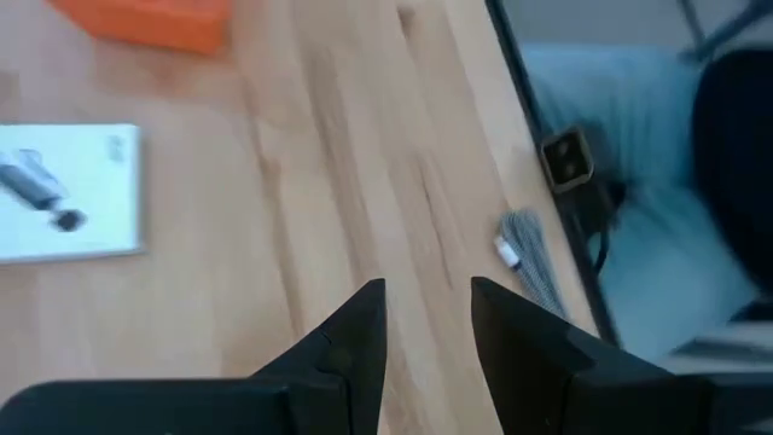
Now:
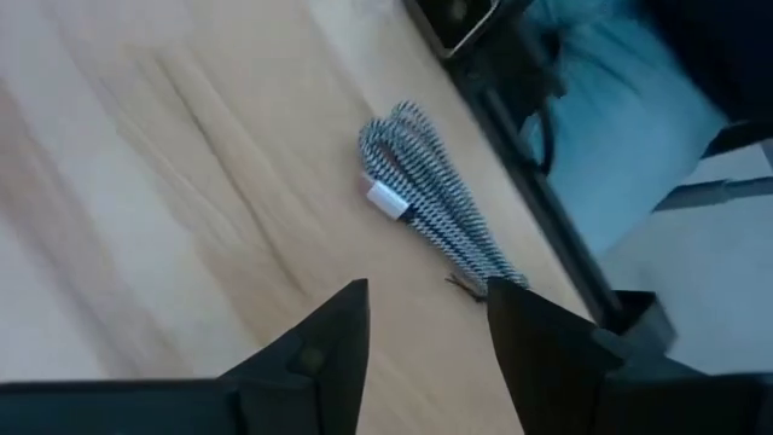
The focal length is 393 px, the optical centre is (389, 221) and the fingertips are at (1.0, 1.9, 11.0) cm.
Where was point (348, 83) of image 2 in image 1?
[500, 188]
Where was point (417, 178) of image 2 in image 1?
[526, 248]
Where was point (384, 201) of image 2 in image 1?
[507, 255]
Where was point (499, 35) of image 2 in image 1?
[586, 186]
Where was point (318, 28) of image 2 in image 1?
[491, 156]
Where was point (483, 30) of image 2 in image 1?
[580, 182]
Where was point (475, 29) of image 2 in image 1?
[575, 180]
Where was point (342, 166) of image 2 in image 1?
[488, 231]
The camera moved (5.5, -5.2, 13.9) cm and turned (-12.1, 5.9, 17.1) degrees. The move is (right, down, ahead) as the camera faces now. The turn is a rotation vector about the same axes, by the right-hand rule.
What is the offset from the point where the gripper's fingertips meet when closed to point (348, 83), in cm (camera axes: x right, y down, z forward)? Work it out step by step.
Same point in image 1: (500, 188)
Lens distortion: small
Without the rotation = (500, 188) rotated by (12.1, -5.9, -17.1) degrees = (435, 78)
Shift in x = 435 - 348 = 87 px
Pixels from centre = 435 - 389 = 46 px
Depth = (focal length · move right - pixels from centre · move ahead) / shift = (393 · 5.5 - 46 · 13.9) / 87 = (2161.5 - 639.4) / 87 = 1522.1 / 87 = 17.5 cm
Right of the camera = (x - centre x) · depth / focal length = (348 - 389) · 17.5 / 393 = -1.8 cm
Down from the camera = (y - centre y) · depth / focal length = (83 - 221) · 17.5 / 393 = -6.1 cm
Offset = (right, down, depth) - fingertips = (-1.8, -6.1, 17.5) - (1.0, 1.9, 11.0) = (-2.8, -8.0, 6.5) cm
Is that point where the fingertips would close? no
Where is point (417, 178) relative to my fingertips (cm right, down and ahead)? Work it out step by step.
Same point in image 1: (526, 248)
Lens distortion: small
Without the rotation = (526, 248) rotated by (12.1, -5.9, -17.1) degrees = (474, 131)
Shift in x = 474 - 417 = 57 px
Pixels from centre = 474 - 389 = 85 px
Depth = (focal length · move right - pixels from centre · move ahead) / shift = (393 · 5.5 - 85 · 13.9) / 57 = (2161.5 - 1181.5) / 57 = 980 / 57 = 17.2 cm
Right of the camera = (x - centre x) · depth / focal length = (417 - 389) · 17.2 / 393 = 1.2 cm
Down from the camera = (y - centre y) · depth / focal length = (178 - 221) · 17.2 / 393 = -1.9 cm
Offset = (right, down, depth) - fingertips = (1.2, -1.9, 17.2) - (1.0, 1.9, 11.0) = (0.2, -3.8, 6.2) cm
Is that point where the fingertips would close? no
